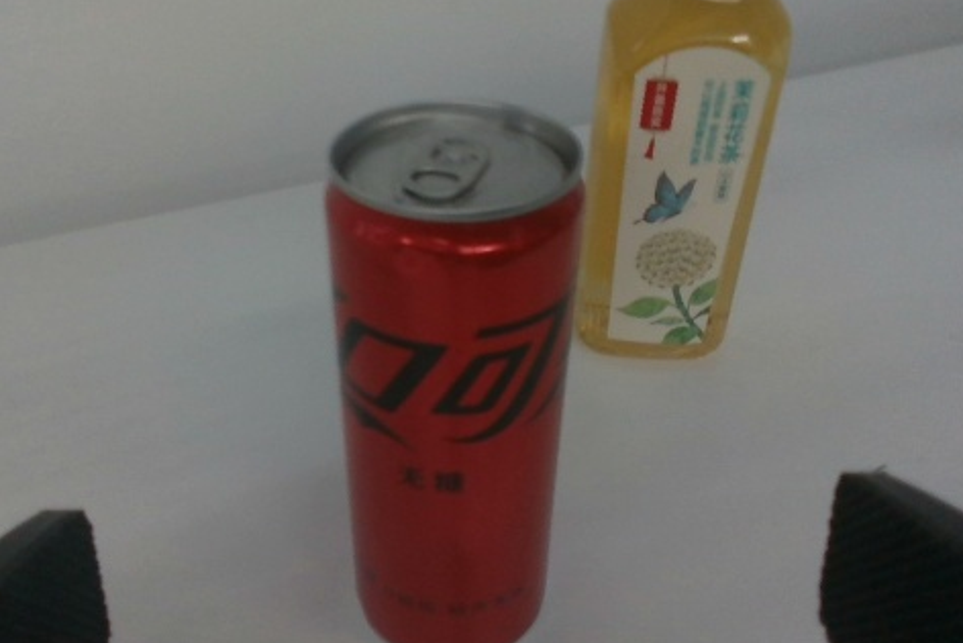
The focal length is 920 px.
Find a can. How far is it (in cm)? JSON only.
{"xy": [455, 192], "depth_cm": 19.1}
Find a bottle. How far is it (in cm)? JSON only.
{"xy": [696, 29], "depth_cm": 29.6}
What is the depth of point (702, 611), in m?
0.29
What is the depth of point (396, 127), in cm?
21.1
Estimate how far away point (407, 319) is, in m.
0.19
